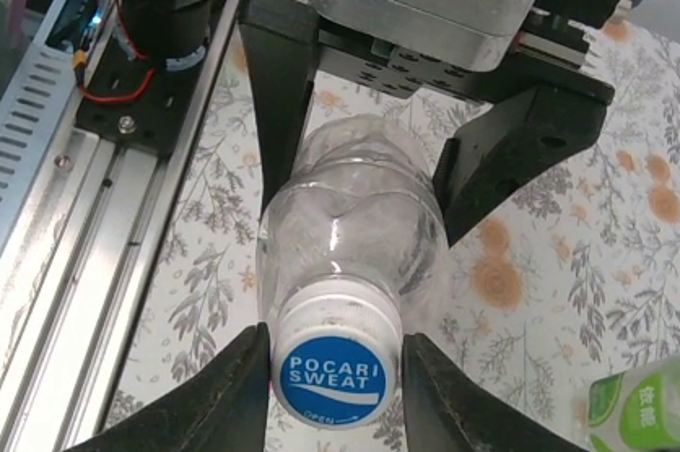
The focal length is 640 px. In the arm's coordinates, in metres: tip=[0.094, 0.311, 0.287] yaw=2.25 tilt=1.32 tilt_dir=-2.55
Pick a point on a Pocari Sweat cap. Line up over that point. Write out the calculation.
Pocari Sweat cap: at (332, 373)
Spot straight below the gripper: (335, 346)
Error right in the image ≈ -0.001 m
Error up in the image ≈ -0.007 m
Image right, in the arm's axes = (cos(yaw), sin(yaw)) = (cos(2.25), sin(2.25)) = (-0.628, 0.778)
Image up, in the arm's axes = (-sin(yaw), cos(yaw)) = (-0.778, -0.628)
Move = error right × image right + error up × image up = -0.001 × (-0.628, 0.778) + (-0.007) × (-0.778, -0.628) = (0.006, 0.004) m
New position = tip + move = (0.094, 0.311) + (0.006, 0.004) = (0.100, 0.315) m
Length of the move = √(0.006² + 0.004²) = 0.007 m
Already lined up (within 0.02 m)? 0.007 < 0.02, so yes
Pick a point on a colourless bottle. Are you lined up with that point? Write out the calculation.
Colourless bottle: at (348, 225)
Spot straight below the gripper: (335, 346)
Error right in the image ≈ 0.007 m
Error up in the image ≈ 0.039 m
Image right, in the arm's axes = (cos(yaw), sin(yaw)) = (cos(2.25), sin(2.25)) = (-0.628, 0.778)
Image up, in the arm's axes = (-sin(yaw), cos(yaw)) = (-0.778, -0.628)
Move = error right × image right + error up × image up = 0.007 × (-0.628, 0.778) + 0.039 × (-0.778, -0.628) = (-0.035, -0.019) m
New position = tip + move = (0.094, 0.311) + (-0.035, -0.019) = (0.059, 0.292) m
Length of the move = √((-0.035)² + (-0.019)²) = 0.040 m
Lined up (within 0.02 m)? 0.040 ≥ 0.02, so no
